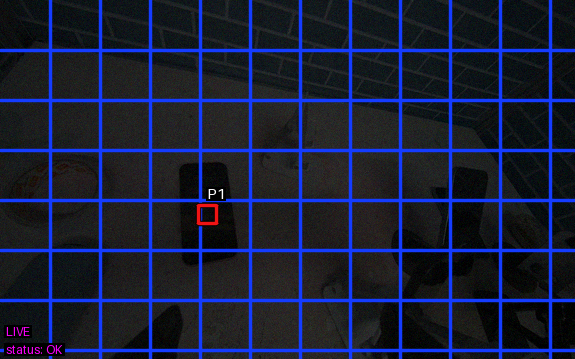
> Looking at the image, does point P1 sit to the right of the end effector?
No.
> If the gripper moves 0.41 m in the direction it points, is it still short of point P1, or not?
No.
